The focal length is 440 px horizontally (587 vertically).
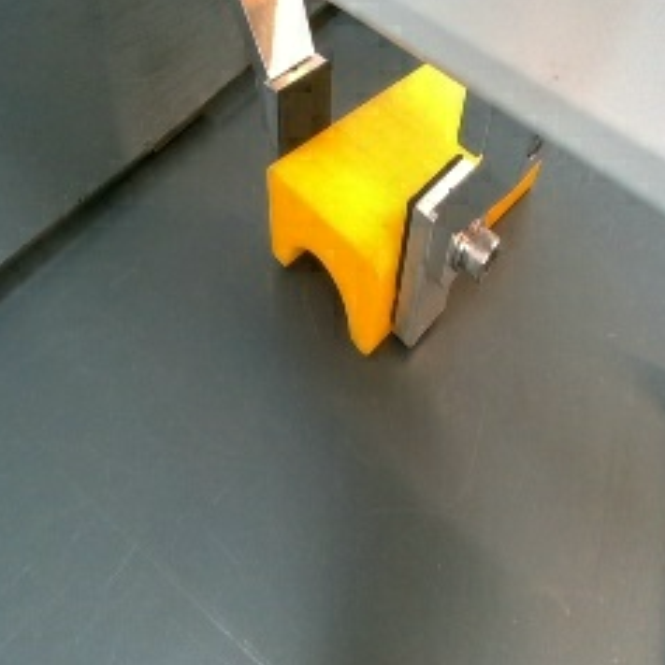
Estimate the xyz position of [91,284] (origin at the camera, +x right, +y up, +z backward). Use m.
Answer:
(-0.086, 0.013, -0.154)

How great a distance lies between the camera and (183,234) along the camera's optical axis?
6.62 inches

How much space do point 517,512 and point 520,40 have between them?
0.275 feet

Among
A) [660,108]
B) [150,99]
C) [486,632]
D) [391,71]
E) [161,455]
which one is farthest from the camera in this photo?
[391,71]

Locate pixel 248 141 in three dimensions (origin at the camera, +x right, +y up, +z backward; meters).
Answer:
(-0.039, 0.066, -0.202)

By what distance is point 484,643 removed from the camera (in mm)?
97

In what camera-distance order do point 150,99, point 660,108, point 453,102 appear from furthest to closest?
point 150,99, point 453,102, point 660,108

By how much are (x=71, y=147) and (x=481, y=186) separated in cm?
14.9

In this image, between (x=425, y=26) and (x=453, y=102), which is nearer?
(x=425, y=26)

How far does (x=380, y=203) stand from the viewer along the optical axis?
12.8cm

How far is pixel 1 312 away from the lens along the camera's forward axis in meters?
0.15

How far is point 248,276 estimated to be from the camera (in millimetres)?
156

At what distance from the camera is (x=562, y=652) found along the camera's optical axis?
0.314 ft

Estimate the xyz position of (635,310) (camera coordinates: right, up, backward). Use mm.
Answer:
(102, 6, -148)

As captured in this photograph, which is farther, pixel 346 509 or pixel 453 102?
pixel 453 102

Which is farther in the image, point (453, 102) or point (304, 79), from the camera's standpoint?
point (453, 102)

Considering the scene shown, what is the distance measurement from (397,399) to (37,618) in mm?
99

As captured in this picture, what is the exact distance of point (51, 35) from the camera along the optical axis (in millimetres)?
163

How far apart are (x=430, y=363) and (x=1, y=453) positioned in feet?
0.41

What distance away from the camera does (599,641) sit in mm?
97

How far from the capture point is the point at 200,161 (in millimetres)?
194

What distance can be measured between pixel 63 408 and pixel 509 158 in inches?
5.13
